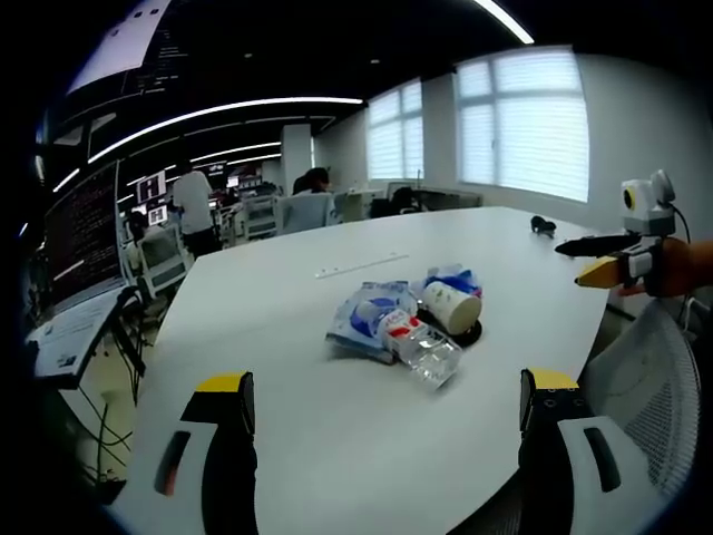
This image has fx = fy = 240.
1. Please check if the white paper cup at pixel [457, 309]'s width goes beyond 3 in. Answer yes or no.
no
